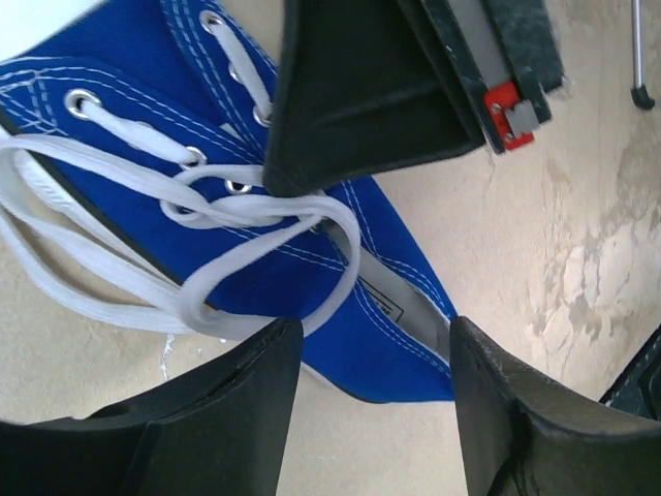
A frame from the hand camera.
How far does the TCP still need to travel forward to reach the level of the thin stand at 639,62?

276 mm

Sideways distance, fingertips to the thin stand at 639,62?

right 207 mm

